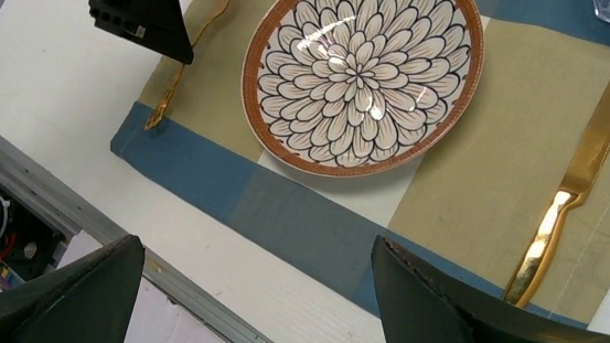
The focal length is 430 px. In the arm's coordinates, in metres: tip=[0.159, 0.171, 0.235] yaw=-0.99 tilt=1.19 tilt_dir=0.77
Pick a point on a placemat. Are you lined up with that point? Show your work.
Placemat: at (467, 204)
Going straight down, the gripper lands at: (381, 285)
Offset right in the image ≈ 0.069 m
Offset up in the image ≈ 0.059 m
Image right, in the arm's axes = (cos(yaw), sin(yaw)) = (cos(-0.99), sin(-0.99)) = (0.549, -0.836)
Image up, in the arm's axes = (-sin(yaw), cos(yaw)) = (0.836, 0.549)
Move = offset right × image right + offset up × image up = 0.069 × (0.549, -0.836) + 0.059 × (0.836, 0.549) = (0.087, -0.025) m
Target = tip + move = (0.159, 0.171) + (0.087, -0.025) = (0.246, 0.146) m
Distance to move = √(0.087² + (-0.025)²) = 0.091 m
Lined up (within 0.02 m)? 0.091 ≥ 0.02, so no
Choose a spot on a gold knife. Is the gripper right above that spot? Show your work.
Gold knife: at (601, 129)
Going straight down, the gripper lands at: (381, 285)
Offset right in the image ≈ 0.163 m
Offset up in the image ≈ 0.106 m
Image right, in the arm's axes = (cos(yaw), sin(yaw)) = (cos(-0.99), sin(-0.99)) = (0.549, -0.836)
Image up, in the arm's axes = (-sin(yaw), cos(yaw)) = (0.836, 0.549)
Move = offset right × image right + offset up × image up = 0.163 × (0.549, -0.836) + 0.106 × (0.836, 0.549) = (0.178, -0.078) m
Target = tip + move = (0.159, 0.171) + (0.178, -0.078) = (0.337, 0.093) m
Distance to move = √(0.178² + (-0.078)²) = 0.194 m
Lined up (within 0.02 m)? 0.194 ≥ 0.02, so no
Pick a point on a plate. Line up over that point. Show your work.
Plate: at (361, 68)
Going straight down, the gripper lands at: (381, 285)
Offset right in the image ≈ -0.006 m
Offset up in the image ≈ 0.189 m
Image right, in the arm's axes = (cos(yaw), sin(yaw)) = (cos(-0.99), sin(-0.99)) = (0.549, -0.836)
Image up, in the arm's axes = (-sin(yaw), cos(yaw)) = (0.836, 0.549)
Move = offset right × image right + offset up × image up = -0.006 × (0.549, -0.836) + 0.189 × (0.836, 0.549) = (0.155, 0.109) m
Target = tip + move = (0.159, 0.171) + (0.155, 0.109) = (0.314, 0.280) m
Distance to move = √(0.155² + 0.109²) = 0.189 m
Lined up to begin with (within 0.02 m)? 0.189 ≥ 0.02, so no
